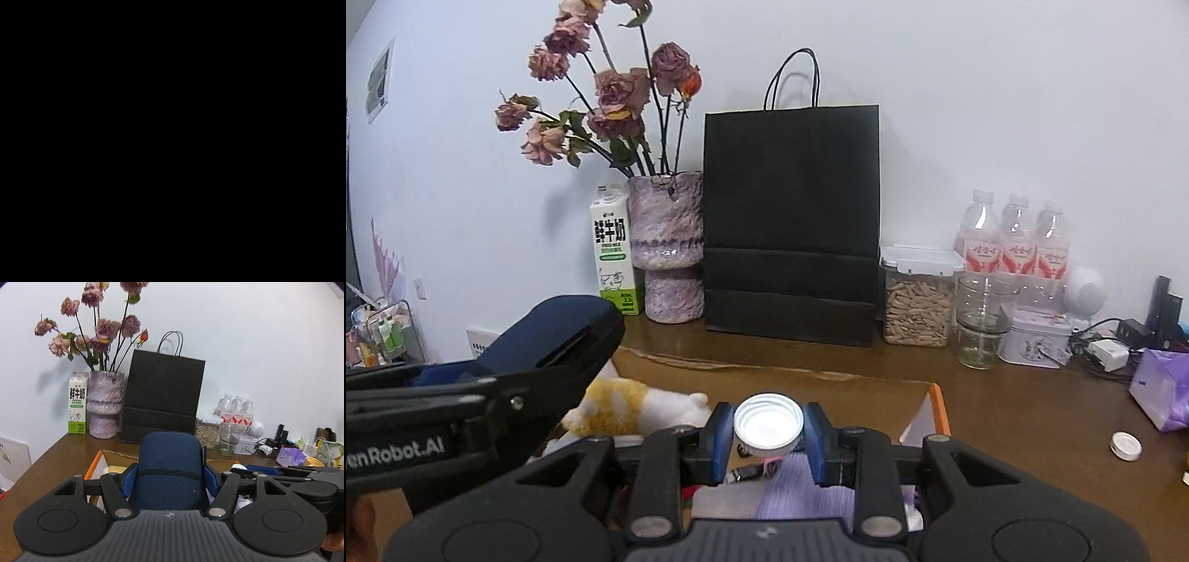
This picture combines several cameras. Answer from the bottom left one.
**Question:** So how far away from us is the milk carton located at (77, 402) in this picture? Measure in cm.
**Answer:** 51.9 cm

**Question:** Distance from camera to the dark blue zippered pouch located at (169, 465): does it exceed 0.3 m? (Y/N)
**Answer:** N

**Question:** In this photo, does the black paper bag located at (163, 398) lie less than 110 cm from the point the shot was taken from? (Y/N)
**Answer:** Y

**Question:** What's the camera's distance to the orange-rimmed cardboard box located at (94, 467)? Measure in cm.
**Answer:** 26.8 cm

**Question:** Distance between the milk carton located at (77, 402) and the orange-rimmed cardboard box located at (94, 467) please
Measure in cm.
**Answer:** 36.1 cm

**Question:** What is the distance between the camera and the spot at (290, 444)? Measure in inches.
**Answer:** 29.1 in

